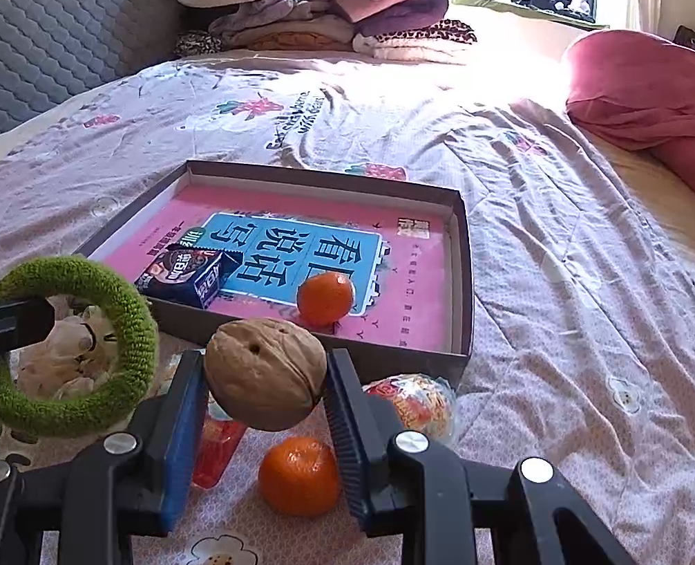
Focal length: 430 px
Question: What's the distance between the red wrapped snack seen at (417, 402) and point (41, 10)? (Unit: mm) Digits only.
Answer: 1103

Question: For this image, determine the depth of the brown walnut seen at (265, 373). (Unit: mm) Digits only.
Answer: 103

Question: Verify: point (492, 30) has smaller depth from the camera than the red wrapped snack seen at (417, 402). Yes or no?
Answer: No.

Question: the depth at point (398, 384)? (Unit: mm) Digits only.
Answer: 196

